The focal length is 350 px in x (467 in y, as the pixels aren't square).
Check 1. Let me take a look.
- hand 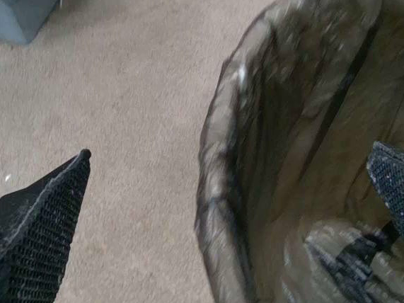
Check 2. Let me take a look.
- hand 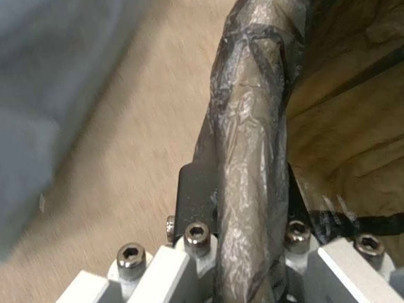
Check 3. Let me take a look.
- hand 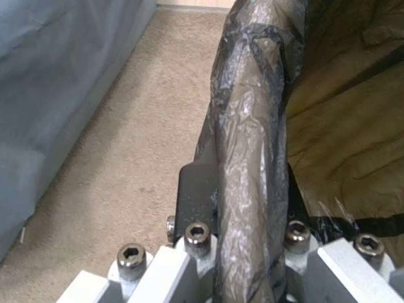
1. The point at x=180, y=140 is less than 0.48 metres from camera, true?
no
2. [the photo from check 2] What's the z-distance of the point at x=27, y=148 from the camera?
0.423 metres
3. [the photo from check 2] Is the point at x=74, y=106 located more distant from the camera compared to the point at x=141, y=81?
no
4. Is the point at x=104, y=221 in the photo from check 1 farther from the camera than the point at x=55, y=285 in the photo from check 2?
no
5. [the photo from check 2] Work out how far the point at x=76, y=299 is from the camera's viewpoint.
0.086 metres
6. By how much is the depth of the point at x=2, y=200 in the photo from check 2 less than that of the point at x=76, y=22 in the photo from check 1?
0.183 metres
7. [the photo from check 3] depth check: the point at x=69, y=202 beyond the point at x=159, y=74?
no
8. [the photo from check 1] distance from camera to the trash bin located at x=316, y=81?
0.252 metres
